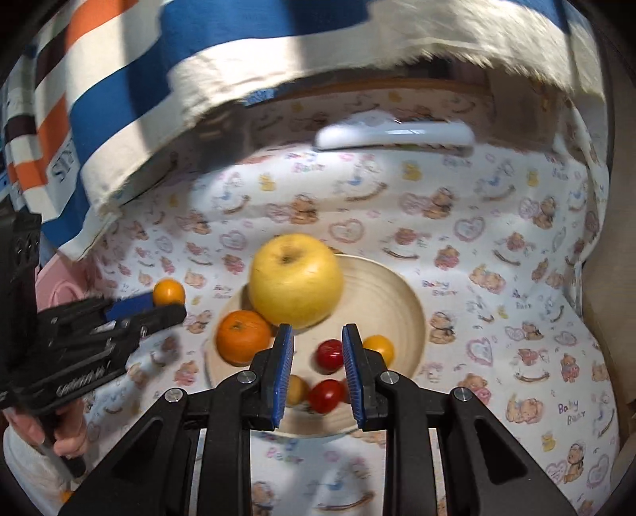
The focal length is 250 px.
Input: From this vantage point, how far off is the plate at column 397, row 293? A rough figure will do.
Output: Somewhere near 9 inches.
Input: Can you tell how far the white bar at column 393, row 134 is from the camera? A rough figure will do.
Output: The camera is 7 inches from the white bar at column 393, row 134.
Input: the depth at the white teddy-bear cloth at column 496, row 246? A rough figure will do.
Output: The white teddy-bear cloth at column 496, row 246 sits about 9 inches away.
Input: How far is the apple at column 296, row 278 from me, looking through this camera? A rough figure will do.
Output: The apple at column 296, row 278 sits about 7 inches away.
